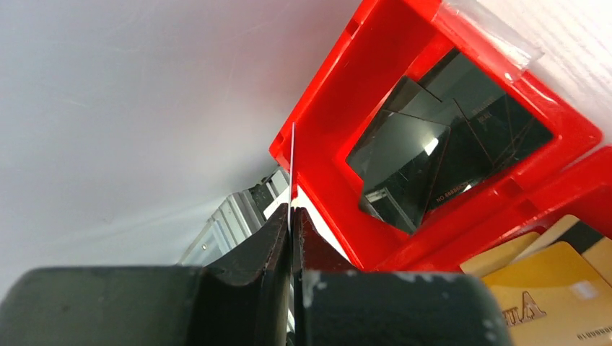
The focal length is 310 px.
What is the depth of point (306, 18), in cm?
20.2
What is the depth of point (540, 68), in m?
0.176
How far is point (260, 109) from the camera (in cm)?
27.1
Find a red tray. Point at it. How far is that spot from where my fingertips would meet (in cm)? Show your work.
Where the fingertips would meet: pixel (293, 212), depth ≈ 14.9 cm
Red tray: pixel (392, 45), depth ≈ 19.3 cm
Ahead = object depth - fingertip depth = 19.3 - 14.9 = 4.4 cm
Right of the fingertips ≈ 6.0 cm
Down from the fingertips ≈ -9.9 cm
Total distance = √(ahead² + right² + down²) = √(4.4² + 6.0² + (-9.9)²) = 12.4 cm
